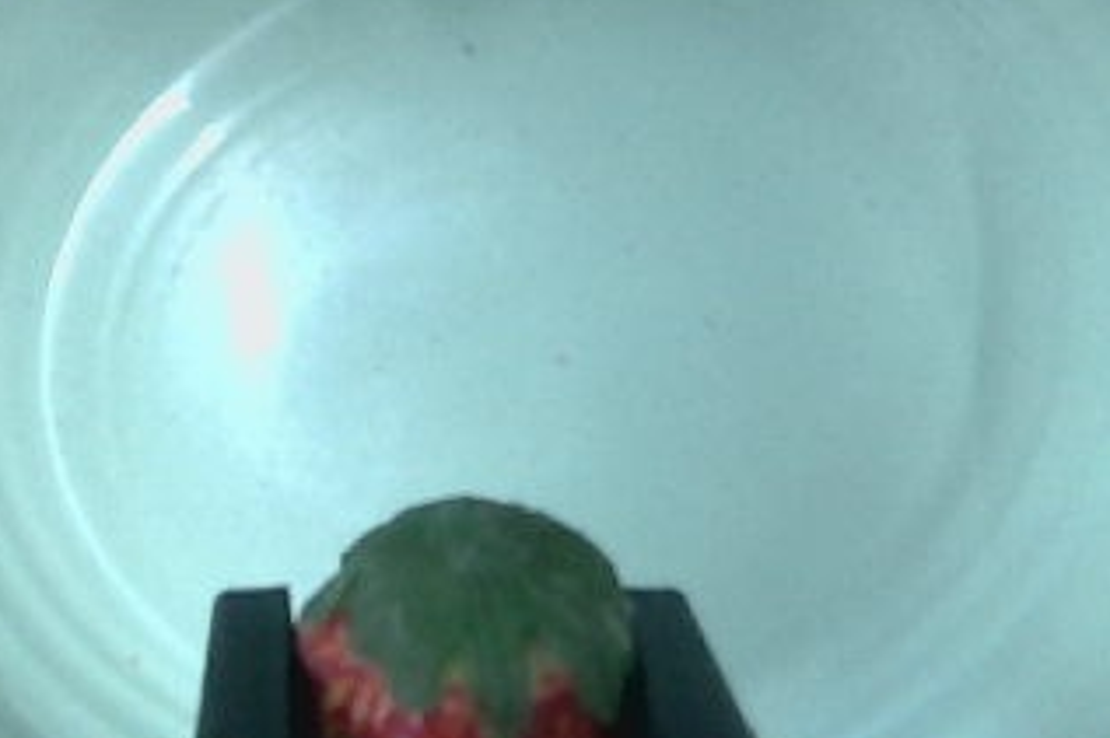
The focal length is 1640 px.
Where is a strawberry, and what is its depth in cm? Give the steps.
Pixel: (463, 645)
Opposite edges: (313, 691), (617, 705)
Size in the image = √((617 − 313)² + (705 − 691)²) = 304 px
Real size ≈ 2.5 cm
Distance = focal length × real size / size in the image = 1640 × 2.5 / 304 = 13.5 cm
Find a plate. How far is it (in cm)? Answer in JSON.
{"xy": [681, 145], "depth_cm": 20.5}
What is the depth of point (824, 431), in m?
0.229
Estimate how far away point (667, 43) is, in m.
0.197
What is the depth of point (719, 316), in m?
0.219
